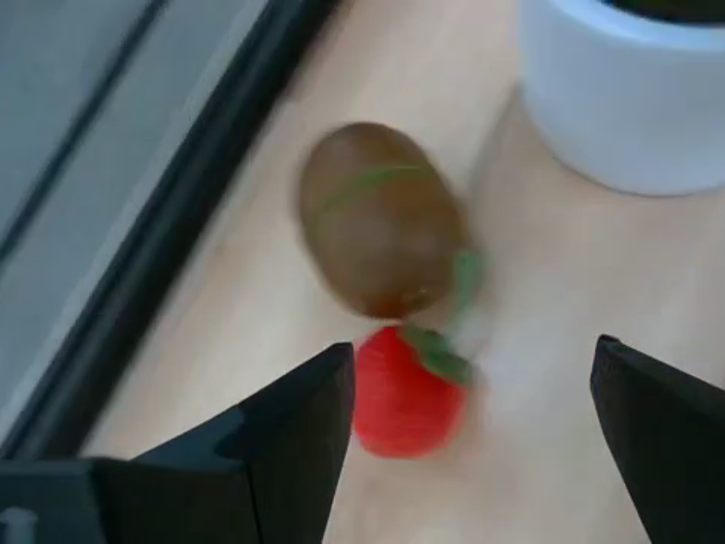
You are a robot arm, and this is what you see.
Given a 8.7 cm finger opening, is the brown kiwi at pixel (381,213) too wide?
[A] Yes
[B] No
=> B
Toward the brown kiwi at pixel (381,213) in the image: is the red strawberry at pixel (411,372) moved up or down?
[A] down
[B] up
=> B
